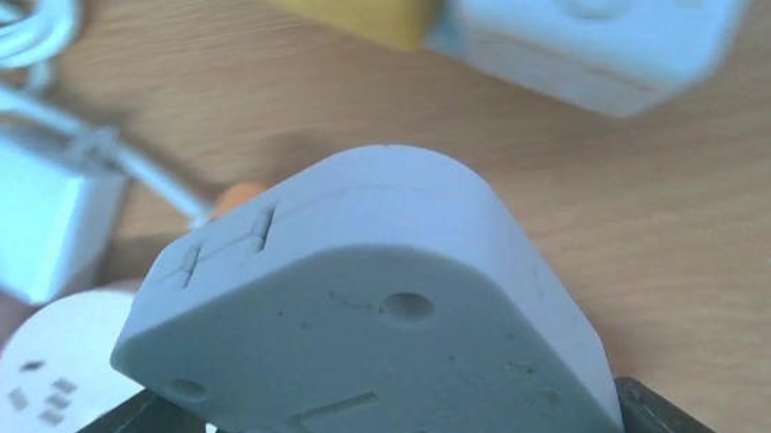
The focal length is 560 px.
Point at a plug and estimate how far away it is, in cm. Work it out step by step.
Pixel: (37, 203)
Edge pixels: (2, 291), (56, 137)
Size in pixels = sqrt((56 - 2)**2 + (291 - 137)**2) = 163 px
Actual size ~ 5.9 cm
Distance = focal length * actual size / size in pixels = 560 * 5.9 / 163 = 20.3 cm
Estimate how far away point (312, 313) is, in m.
0.062
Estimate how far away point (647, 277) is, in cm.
19.2
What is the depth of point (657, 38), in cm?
10.9
